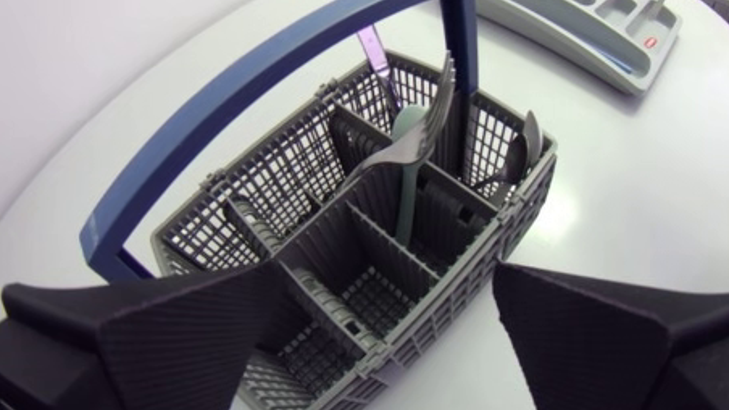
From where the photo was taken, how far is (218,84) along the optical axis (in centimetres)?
11.2

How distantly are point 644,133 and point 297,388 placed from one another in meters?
0.425

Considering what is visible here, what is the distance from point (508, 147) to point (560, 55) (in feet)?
0.972

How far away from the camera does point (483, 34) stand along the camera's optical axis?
0.438 m

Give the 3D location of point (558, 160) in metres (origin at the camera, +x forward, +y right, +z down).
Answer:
(0.322, 0.191, -0.041)

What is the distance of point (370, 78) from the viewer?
0.873 feet

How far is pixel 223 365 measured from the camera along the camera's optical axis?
2.91 inches

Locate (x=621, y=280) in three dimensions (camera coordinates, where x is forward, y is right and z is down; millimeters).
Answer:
(252, 218, 69)

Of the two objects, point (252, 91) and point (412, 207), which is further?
point (412, 207)

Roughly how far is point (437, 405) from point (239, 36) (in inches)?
22.84

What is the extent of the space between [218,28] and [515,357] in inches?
25.85

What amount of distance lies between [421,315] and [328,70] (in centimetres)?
36.1

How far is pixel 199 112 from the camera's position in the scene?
109 millimetres

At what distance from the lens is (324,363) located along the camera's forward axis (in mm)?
261

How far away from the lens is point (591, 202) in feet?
0.963

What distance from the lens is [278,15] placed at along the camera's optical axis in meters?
0.549

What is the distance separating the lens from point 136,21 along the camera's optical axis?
0.485 meters

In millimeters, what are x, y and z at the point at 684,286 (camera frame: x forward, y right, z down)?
(231, 287, 82)

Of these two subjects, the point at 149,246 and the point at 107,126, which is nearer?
the point at 149,246

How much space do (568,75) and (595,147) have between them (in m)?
0.116

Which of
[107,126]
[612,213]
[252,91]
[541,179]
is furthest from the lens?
[107,126]

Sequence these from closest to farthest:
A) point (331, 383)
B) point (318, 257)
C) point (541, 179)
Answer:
point (541, 179) < point (318, 257) < point (331, 383)
